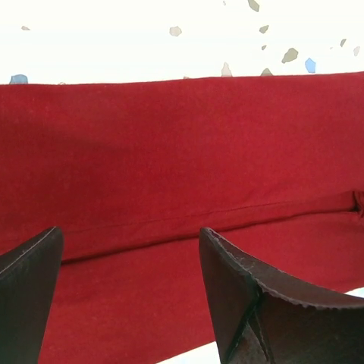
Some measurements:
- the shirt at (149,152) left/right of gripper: Right
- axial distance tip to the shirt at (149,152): 3 in
